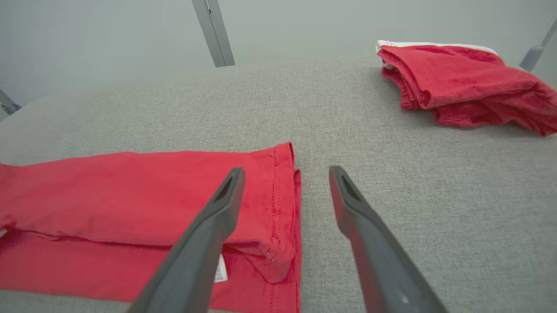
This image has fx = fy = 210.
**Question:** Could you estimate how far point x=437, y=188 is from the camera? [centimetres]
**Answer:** Roughly 18.1 centimetres

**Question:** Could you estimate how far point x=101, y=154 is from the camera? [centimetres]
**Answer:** Roughly 26.8 centimetres

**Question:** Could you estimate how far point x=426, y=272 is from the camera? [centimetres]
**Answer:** Roughly 14.4 centimetres

